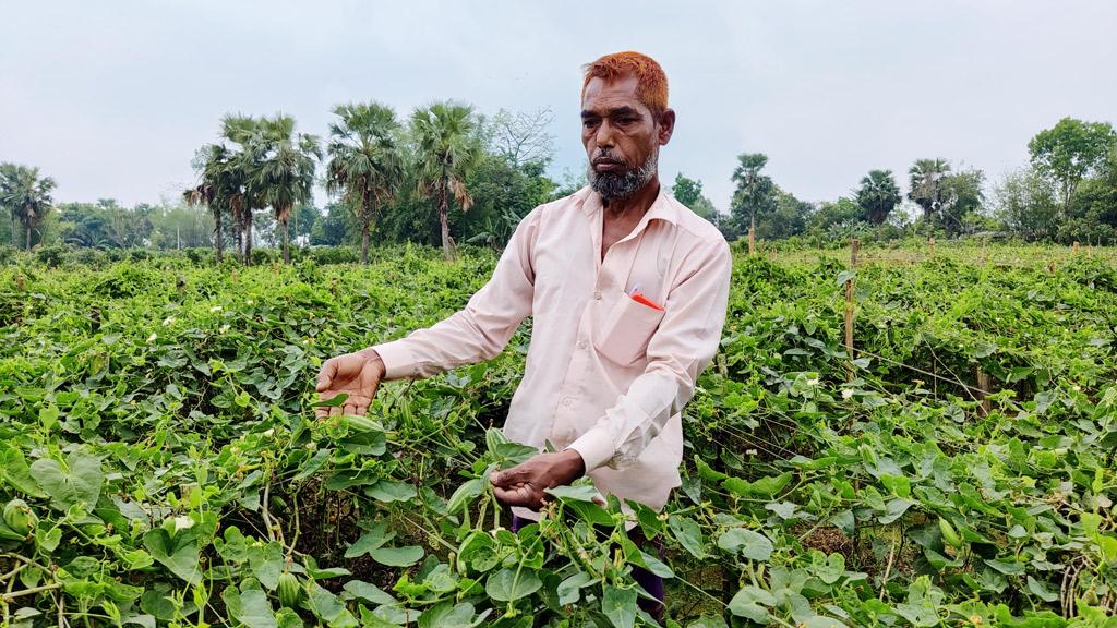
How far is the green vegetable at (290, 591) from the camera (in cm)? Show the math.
Edge pixels: (288, 571), (288, 607)
Real span ≈ 4.8 cm
Apparent span = 607 − 571 = 36 px
Focal length ≈ 710 px
Depth = focal length × real span / apparent span = 710 × 4.8 / 36 = 94.7 cm
